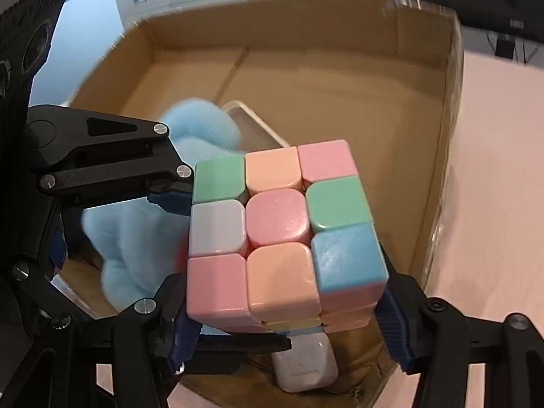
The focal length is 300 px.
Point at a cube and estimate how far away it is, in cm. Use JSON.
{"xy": [285, 236], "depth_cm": 8.2}
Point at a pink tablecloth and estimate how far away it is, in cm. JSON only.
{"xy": [537, 211], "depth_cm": 26.1}
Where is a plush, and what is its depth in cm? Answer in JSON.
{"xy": [132, 231], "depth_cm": 18.2}
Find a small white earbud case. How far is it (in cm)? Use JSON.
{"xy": [305, 364], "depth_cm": 16.7}
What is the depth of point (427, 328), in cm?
6.7
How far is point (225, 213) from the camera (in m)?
0.090
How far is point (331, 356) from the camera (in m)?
0.170
